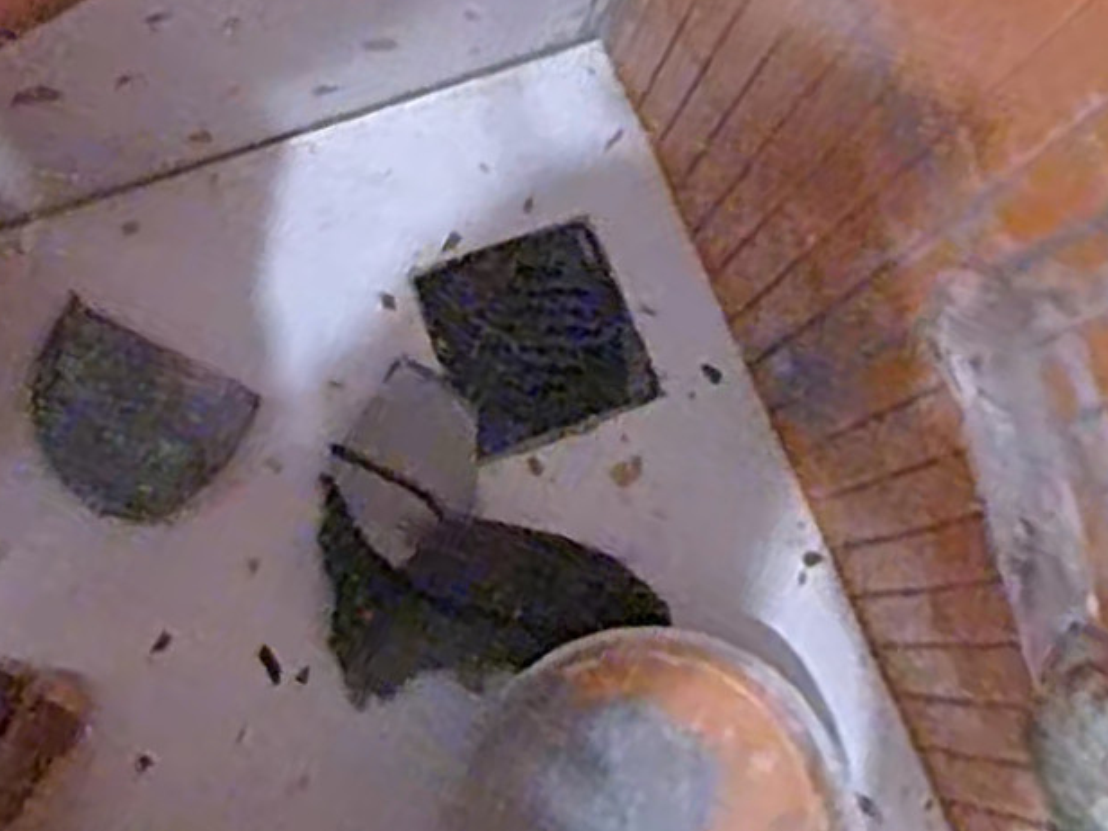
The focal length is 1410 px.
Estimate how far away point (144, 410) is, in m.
0.725
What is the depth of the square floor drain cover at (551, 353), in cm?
77.6
